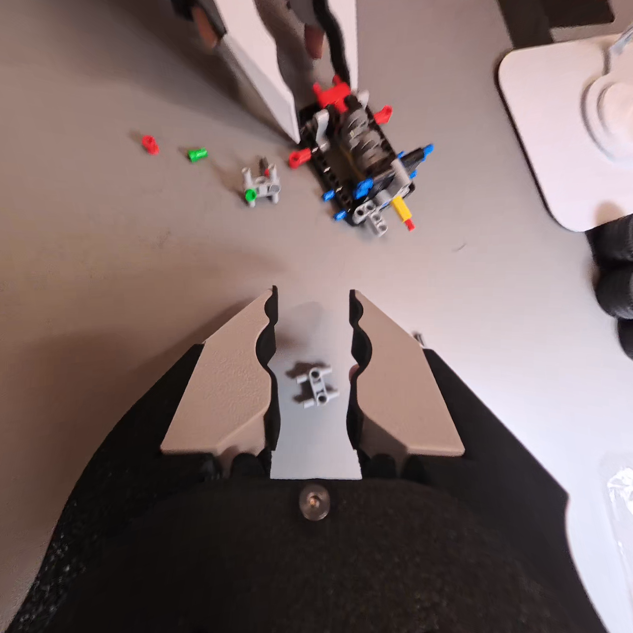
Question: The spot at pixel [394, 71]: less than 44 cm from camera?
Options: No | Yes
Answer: Yes

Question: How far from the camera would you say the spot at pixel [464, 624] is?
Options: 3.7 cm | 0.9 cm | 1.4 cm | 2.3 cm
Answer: 3.7 cm

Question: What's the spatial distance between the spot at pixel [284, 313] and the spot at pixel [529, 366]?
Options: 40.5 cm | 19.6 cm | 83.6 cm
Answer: 19.6 cm

